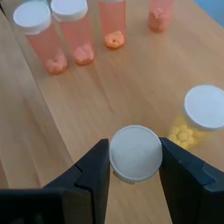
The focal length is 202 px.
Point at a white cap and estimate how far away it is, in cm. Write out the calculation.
Position in the image: (136, 146)
Opposite edges: (135, 125), (135, 182)
Size in the image = 182 - 125 = 57 px
True size ≈ 2.6 cm
Depth = focal length · true size / size in the image = 202 · 2.6 / 57 = 9.2 cm
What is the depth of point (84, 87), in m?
0.19
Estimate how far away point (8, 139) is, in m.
0.32
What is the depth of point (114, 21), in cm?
17.7
